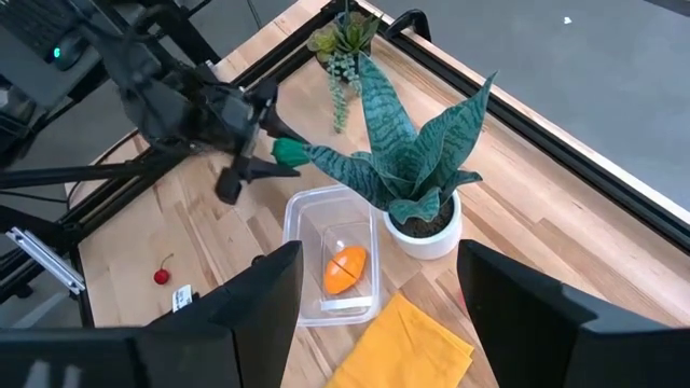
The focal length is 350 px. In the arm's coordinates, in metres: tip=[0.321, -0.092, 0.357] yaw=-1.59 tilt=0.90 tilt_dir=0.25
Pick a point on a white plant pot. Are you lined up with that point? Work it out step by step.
White plant pot: at (428, 234)
Spot straight below the gripper: (460, 349)
Gap right in the picture ~ -0.015 m
Gap up in the picture ~ 0.122 m
Picture right, in the arm's axes = (cos(yaw), sin(yaw)) = (cos(-1.59), sin(-1.59)) = (-0.019, -1.000)
Picture up, in the arm's axes = (-sin(yaw), cos(yaw)) = (1.000, -0.019)
Move = gap right * picture right + gap up * picture up = -0.015 * (-0.019, -1.000) + 0.122 * (1.000, -0.019) = (0.122, 0.013) m
Goal = tip + move = (0.321, -0.092) + (0.122, 0.013) = (0.443, -0.079) m
Length of the move = sqrt(0.122**2 + 0.013**2) = 0.123 m
Lined up (within 0.02 m)? 0.123 >= 0.02, so no
